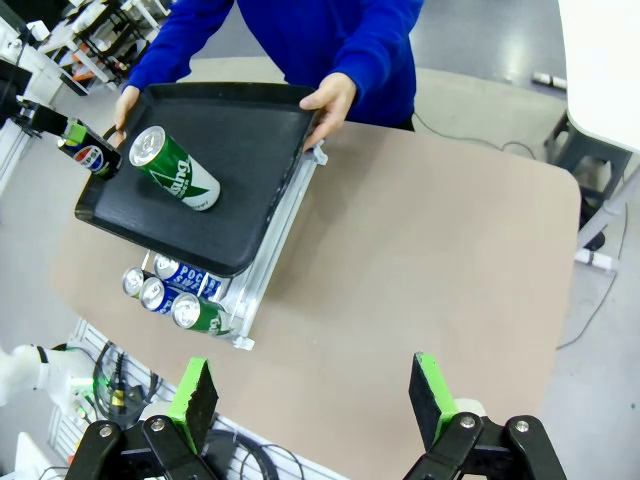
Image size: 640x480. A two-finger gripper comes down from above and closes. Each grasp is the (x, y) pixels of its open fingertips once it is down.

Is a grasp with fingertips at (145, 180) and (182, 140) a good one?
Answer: Yes

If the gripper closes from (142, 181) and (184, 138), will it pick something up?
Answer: Yes

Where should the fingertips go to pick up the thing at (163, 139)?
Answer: [[143, 184], [181, 134]]

